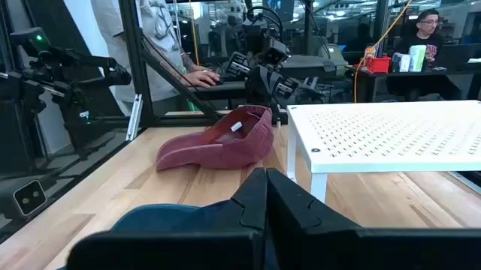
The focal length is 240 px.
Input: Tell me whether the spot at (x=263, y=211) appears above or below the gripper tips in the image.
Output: below
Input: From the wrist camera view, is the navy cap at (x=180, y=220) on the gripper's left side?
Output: yes
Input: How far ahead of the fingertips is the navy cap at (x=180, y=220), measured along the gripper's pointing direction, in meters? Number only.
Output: 0.163
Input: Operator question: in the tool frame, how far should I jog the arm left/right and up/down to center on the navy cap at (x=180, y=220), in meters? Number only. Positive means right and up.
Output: [-0.096, -0.160]
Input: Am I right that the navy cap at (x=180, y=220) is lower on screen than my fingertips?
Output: yes
